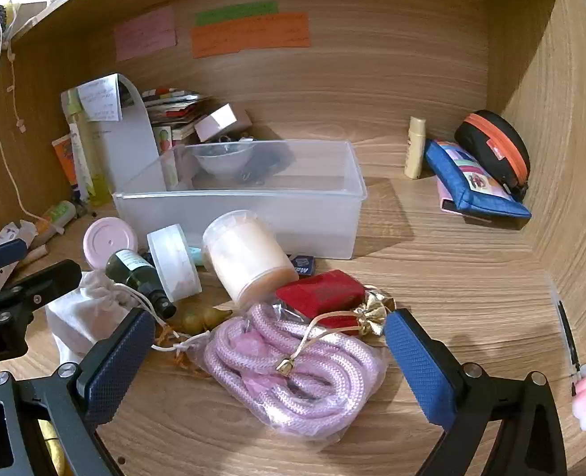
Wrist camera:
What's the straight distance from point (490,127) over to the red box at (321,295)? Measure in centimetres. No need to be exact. 33 cm.
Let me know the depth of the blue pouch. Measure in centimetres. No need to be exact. 28 cm.
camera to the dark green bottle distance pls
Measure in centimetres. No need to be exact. 20 cm.
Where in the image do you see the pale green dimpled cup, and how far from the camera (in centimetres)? Pale green dimpled cup not found.
